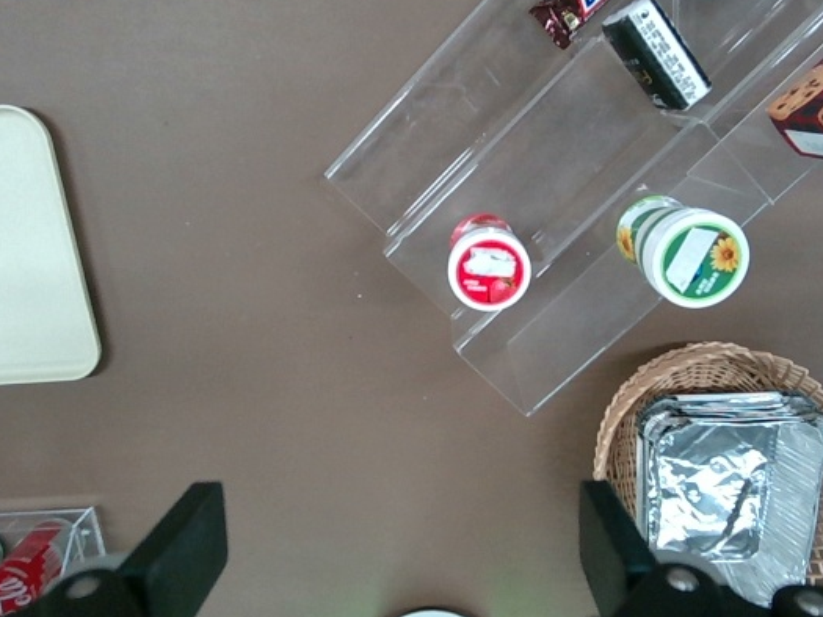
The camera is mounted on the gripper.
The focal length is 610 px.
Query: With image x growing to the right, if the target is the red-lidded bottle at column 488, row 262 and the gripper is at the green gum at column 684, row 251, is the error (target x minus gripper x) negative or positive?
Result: Negative.
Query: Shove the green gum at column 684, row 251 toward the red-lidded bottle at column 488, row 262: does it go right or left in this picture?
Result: Left.
